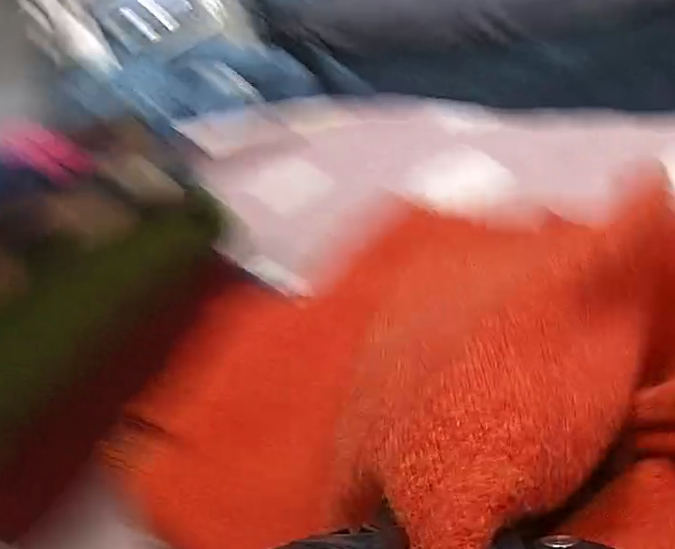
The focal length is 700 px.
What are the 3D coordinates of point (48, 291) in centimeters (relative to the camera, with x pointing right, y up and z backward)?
(-16.7, -0.7, -38.1)

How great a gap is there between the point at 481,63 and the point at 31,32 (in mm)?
1036

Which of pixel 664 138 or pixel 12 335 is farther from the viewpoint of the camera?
pixel 664 138

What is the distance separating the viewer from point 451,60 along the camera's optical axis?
1.276 m

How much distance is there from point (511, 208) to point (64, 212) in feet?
1.007

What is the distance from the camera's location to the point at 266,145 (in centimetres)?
81.9

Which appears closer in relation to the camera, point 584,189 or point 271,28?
point 584,189

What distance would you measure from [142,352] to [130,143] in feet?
0.427

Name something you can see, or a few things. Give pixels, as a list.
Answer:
- sweater (534, 384)

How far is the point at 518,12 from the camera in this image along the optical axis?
1.067m

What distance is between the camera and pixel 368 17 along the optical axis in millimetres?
1479

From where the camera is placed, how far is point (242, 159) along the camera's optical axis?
0.812m

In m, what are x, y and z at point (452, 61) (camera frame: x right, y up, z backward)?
(0.208, 0.405, -1.281)

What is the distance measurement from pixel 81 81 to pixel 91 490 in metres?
1.094

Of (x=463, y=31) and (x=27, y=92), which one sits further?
(x=27, y=92)

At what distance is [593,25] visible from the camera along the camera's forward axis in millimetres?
948

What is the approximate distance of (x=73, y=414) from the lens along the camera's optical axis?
39.3 centimetres

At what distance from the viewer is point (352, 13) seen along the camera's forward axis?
1575mm
